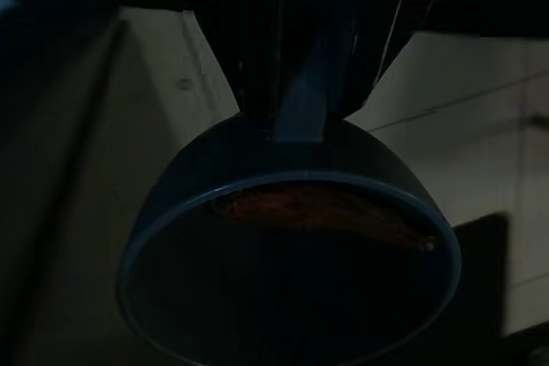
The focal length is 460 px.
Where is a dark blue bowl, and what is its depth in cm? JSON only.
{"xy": [286, 260], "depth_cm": 16.8}
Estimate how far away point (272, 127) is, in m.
0.091
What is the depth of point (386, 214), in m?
0.110
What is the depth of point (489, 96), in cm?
87.1
